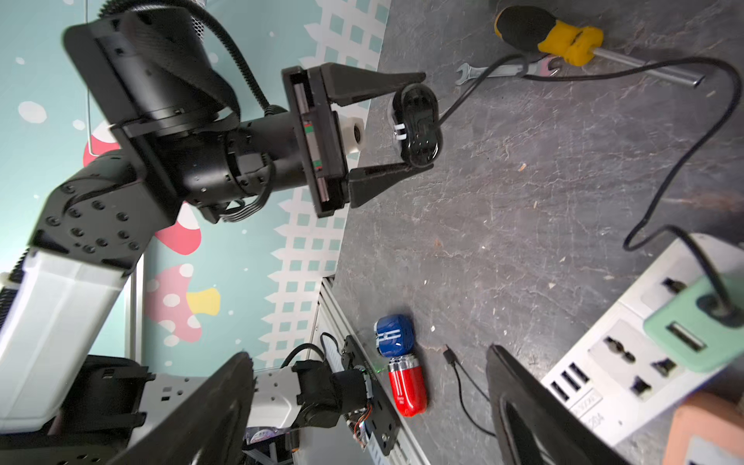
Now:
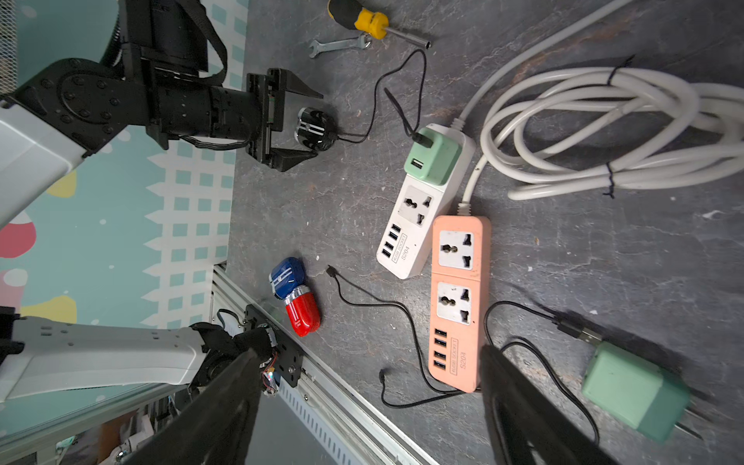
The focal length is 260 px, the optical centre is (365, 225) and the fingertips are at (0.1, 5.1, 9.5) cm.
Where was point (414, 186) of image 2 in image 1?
[637, 326]
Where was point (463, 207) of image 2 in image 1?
out of view
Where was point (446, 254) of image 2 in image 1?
out of view
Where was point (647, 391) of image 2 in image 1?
out of view
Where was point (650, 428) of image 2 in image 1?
out of view
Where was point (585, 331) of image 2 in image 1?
out of view
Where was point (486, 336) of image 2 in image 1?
out of view
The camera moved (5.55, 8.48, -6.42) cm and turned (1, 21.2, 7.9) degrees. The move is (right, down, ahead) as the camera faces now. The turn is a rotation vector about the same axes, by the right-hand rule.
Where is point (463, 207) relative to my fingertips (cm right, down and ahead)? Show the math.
In image 1: out of view, so can't triangulate
Estimated depth ≈ 26.6 cm
Right of the camera = (x − centre x) × depth / focal length = (463 − 365) × 26.6 / 260 = 10.0 cm
Down from the camera = (y − centre y) × depth / focal length = (207 − 225) × 26.6 / 260 = -1.8 cm
From the fingertips = (right, down, depth) − fingertips = (10.0, -1.8, 26.6) − (0.1, 5.1, 9.5) = (9.9, -6.9, 17.1) cm
Between the fingers? no
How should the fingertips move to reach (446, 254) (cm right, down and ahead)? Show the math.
In image 1: out of view, so can't triangulate
Estimated depth ≈ 26.2 cm
Right of the camera ≈ 8.1 cm
Down from the camera ≈ 2.7 cm
From the fingertips = (right, down, depth) − fingertips = (8.1, 2.7, 26.2) − (0.1, 5.1, 9.5) = (8.0, -2.4, 16.7) cm
Between the fingers? no
